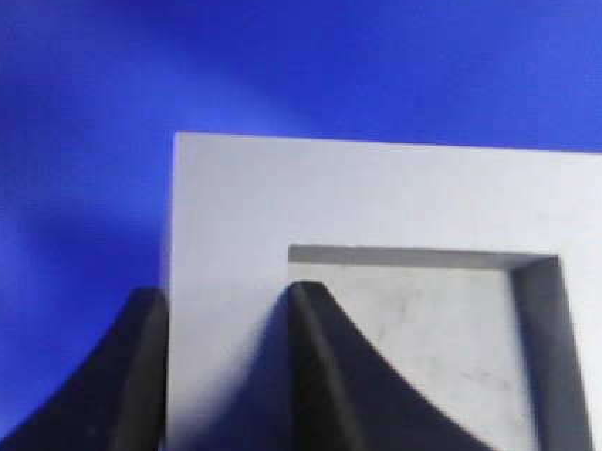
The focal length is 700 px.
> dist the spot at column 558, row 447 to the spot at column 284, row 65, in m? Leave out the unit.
0.21
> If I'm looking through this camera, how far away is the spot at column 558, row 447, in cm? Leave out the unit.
13
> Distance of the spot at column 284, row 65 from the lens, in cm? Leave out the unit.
30
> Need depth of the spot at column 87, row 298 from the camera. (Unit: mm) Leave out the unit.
250
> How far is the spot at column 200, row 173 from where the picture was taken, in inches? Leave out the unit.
5
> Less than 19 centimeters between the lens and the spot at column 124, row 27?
No
